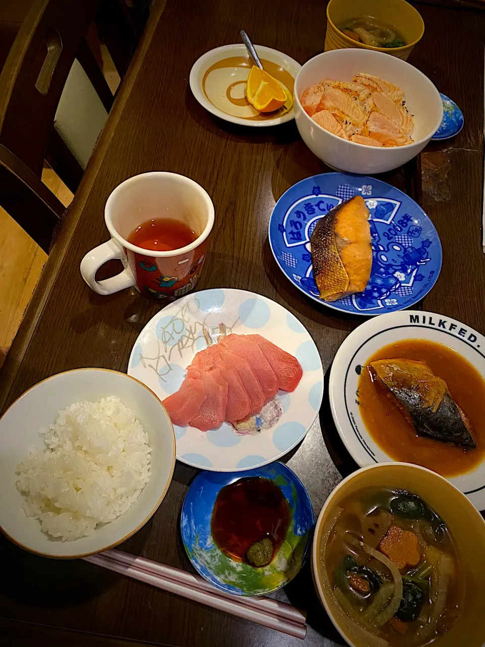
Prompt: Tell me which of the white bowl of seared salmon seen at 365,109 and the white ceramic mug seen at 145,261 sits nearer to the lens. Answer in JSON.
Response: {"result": "white ceramic mug"}

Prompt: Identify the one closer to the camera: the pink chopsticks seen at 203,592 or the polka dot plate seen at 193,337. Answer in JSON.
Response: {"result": "pink chopsticks"}

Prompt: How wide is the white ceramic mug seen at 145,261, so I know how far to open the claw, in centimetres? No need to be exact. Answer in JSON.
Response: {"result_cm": 10}

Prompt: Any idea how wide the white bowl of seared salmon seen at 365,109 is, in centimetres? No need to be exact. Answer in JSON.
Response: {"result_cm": 16}

